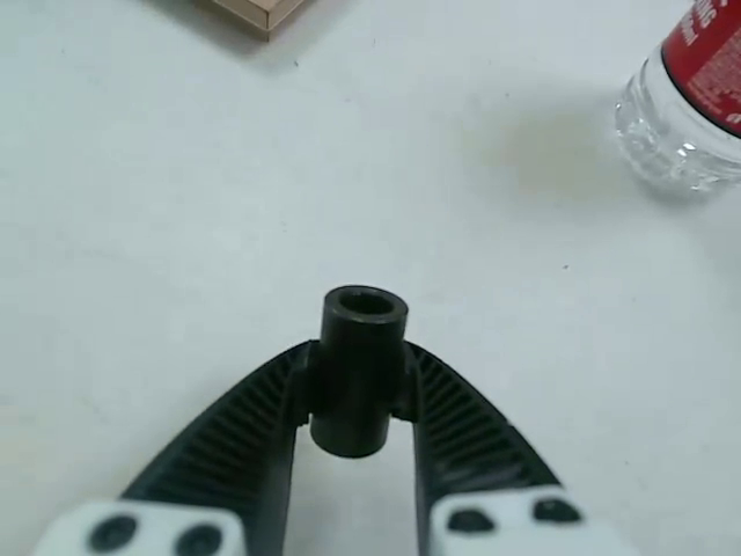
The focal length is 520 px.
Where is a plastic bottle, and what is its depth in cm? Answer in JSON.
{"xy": [686, 97], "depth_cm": 21.1}
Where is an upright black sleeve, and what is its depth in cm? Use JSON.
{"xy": [361, 375], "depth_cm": 11.4}
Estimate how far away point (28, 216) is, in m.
0.167
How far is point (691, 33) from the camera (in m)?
0.202
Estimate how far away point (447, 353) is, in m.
0.184
